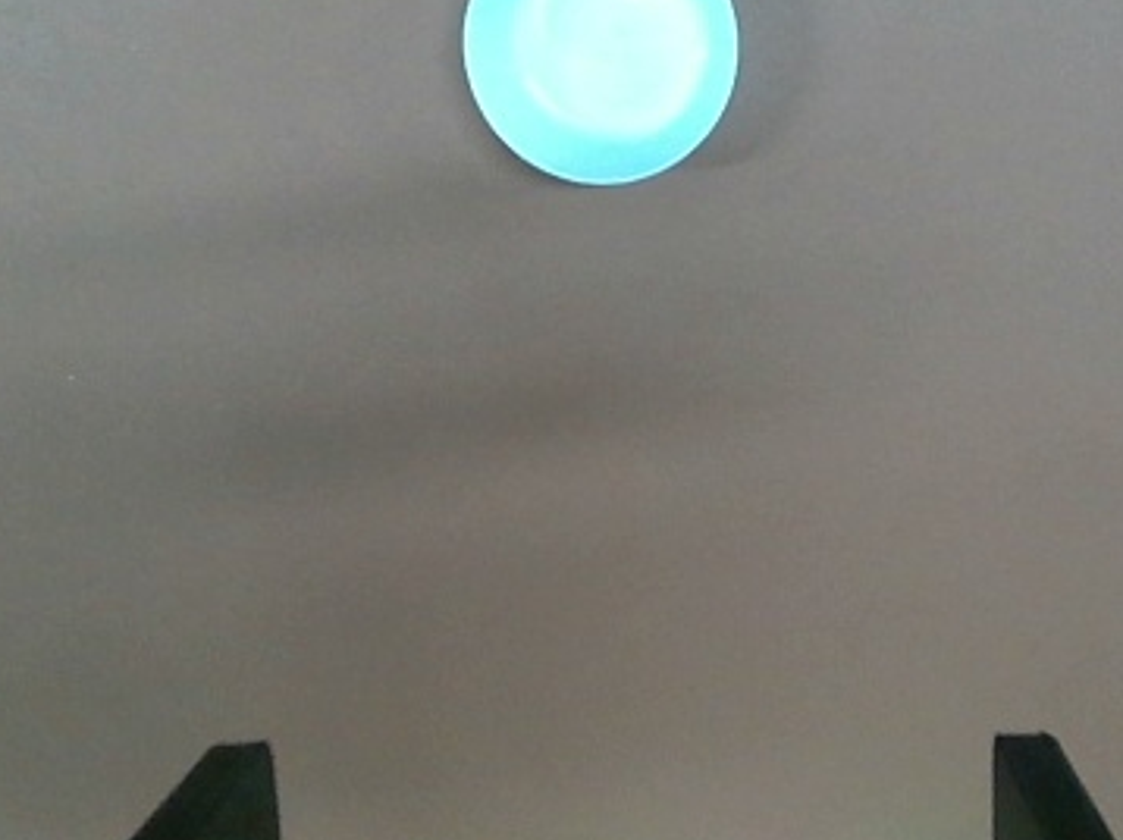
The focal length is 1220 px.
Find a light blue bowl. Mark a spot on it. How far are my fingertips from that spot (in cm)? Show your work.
Where the fingertips would meet: at (636, 756), depth ≈ 16.4 cm
Light blue bowl: at (600, 20), depth ≈ 56.1 cm
Forward = object depth - fingertip depth = 56.1 - 16.4 = 39.7 cm
Right of the fingertips ≈ -4.3 cm
Down from the fingertips ≈ -19.6 cm
Distance = √(forward² + right² + down²) = √(39.7² + (-4.3)² + (-19.6)²) = 44.5 cm
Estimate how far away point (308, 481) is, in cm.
63.1
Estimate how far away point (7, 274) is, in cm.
60.7
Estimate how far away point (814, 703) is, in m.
0.66
